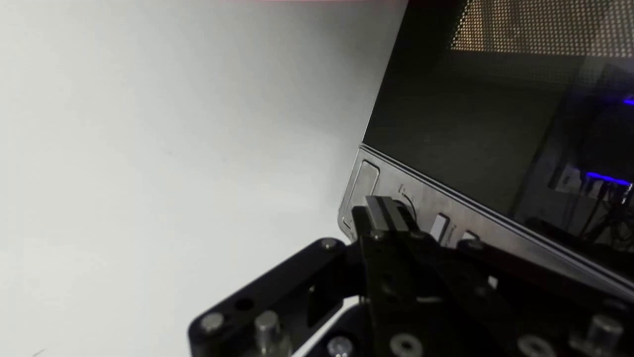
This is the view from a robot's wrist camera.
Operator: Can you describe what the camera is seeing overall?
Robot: A black gripper reaches in from the bottom, in front of a silver panel with buttons. The panel runs along a dark, glossy surface that shows blue reflections and a patch of mesh. The rest of the view is mostly plain white.
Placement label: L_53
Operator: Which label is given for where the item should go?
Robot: The item should go to the place labelled L_53.
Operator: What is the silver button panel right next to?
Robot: A dark, glossy door
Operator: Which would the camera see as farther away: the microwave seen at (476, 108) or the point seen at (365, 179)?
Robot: point seen at (365, 179)
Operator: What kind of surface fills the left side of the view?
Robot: A plain white surface
